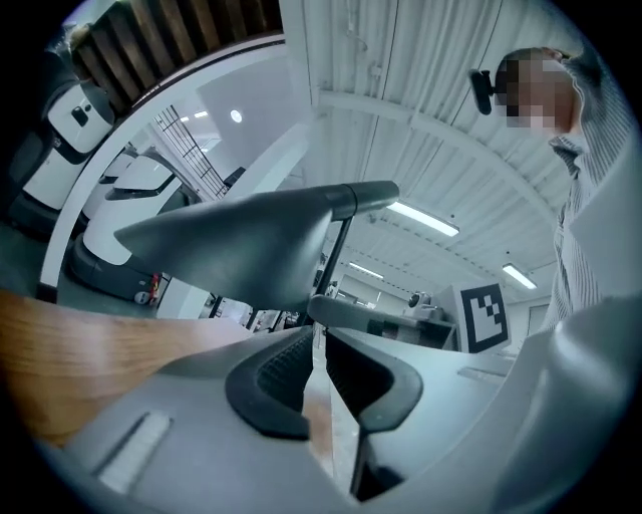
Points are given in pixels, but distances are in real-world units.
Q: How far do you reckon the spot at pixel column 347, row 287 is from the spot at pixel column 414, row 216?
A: 3.26 m
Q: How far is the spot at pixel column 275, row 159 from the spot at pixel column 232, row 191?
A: 0.47 m
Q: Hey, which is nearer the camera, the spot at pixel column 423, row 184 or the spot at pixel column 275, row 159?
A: The spot at pixel column 275, row 159
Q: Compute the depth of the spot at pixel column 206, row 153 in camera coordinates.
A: 5.01 m
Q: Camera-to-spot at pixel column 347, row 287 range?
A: 4.70 m
